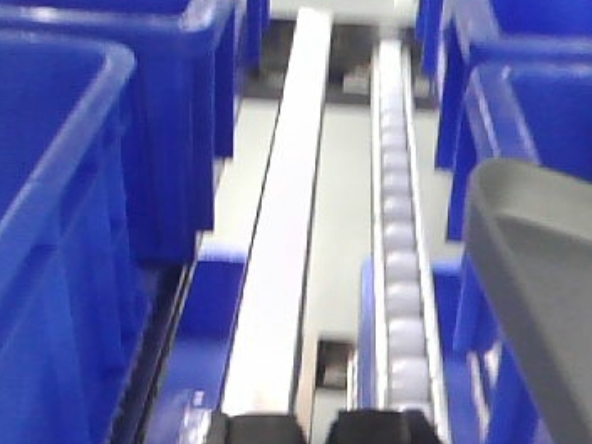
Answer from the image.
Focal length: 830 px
- Could you estimate how far the surface at (383, 126) is from the camera?
(A) 80 centimeters
(B) 52 centimeters
(C) 33 centimeters
- A
- Is the surface at (57, 267) nearer than 80 centimeters to the camera or not?
(A) No
(B) Yes
- B
- how far away is the surface at (121, 423) from the camera in this shot
(A) 87 centimeters
(B) 167 centimeters
(C) 45 centimeters
- C
- How far does the surface at (262, 345) lie from the point of view of this shot?
(A) 46 centimeters
(B) 66 centimeters
- A
- Tell me the distance from the viewpoint to the surface at (140, 428).
(A) 163 centimeters
(B) 45 centimeters
(C) 86 centimeters
- B
